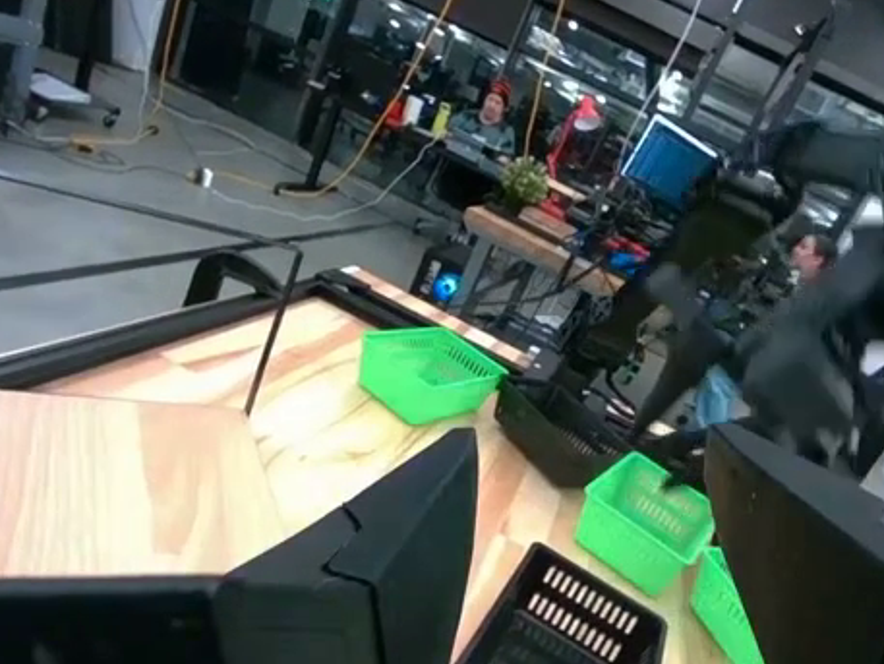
The straight-line distance between the gripper tips and the black basket at x=567, y=635 is 413 millimeters.
